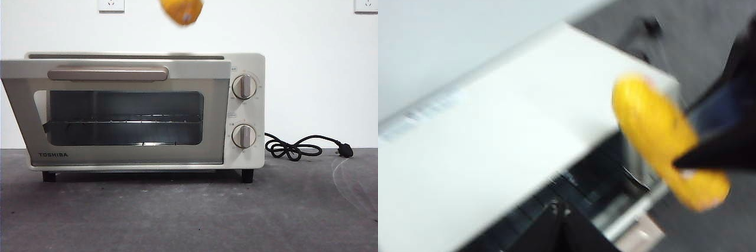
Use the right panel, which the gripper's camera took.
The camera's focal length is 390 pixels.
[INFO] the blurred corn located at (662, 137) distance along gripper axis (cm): 16.3
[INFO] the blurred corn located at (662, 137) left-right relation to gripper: right
